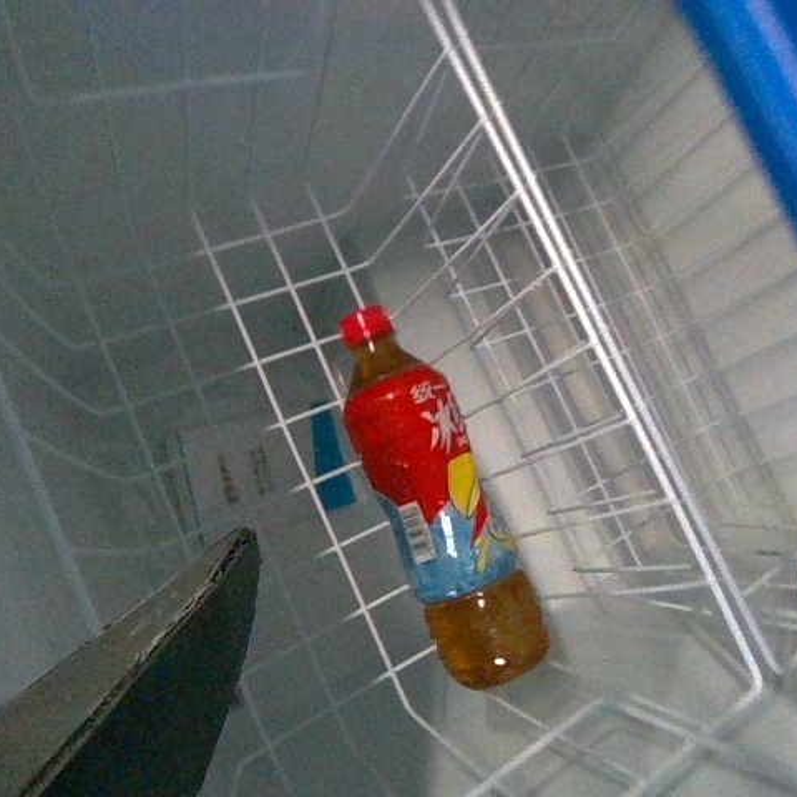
Input: Sideways distance, fingertips to the drink at (430, 498)?
Output: left: 3.1 cm
Input: How far must the end effector move forward until its tips are level with the drink at (430, 498)?
Output: 21.8 cm
